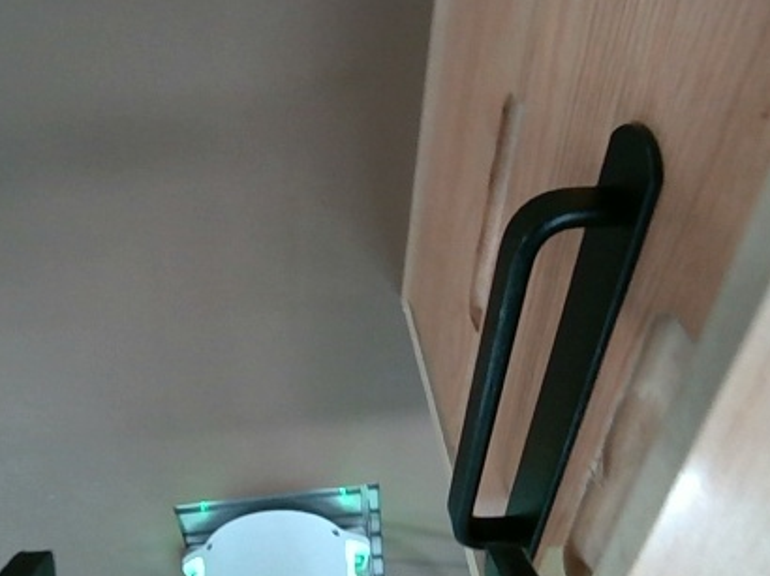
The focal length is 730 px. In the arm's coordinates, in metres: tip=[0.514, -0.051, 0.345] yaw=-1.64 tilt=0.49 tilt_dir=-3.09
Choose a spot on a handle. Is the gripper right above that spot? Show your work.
Handle: at (613, 211)
Going straight down, the gripper lands at: (260, 36)
Gap right in the image ≈ 0.102 m
Gap up in the image ≈ 0.031 m, ignoring height (the point only appears below the landing spot because of the viewpoint)
Image right, in the arm's axes = (cos(yaw), sin(yaw)) = (cos(-1.64), sin(-1.64)) = (-0.069, -0.998)
Image up, in the arm's axes = (-sin(yaw), cos(yaw)) = (0.998, -0.069)
Move = gap right * image right + gap up * image up = 0.102 * (-0.069, -0.998) + 0.031 * (0.998, -0.069) = (0.024, -0.104) m
Goal = tip + move = (0.514, -0.051) + (0.024, -0.104) = (0.538, -0.155) m
Length of the move = sqrt(0.024^2 + (-0.104)^2) = 0.107 m
Lined up (within 0.02 m)? 0.107 >= 0.02, so no
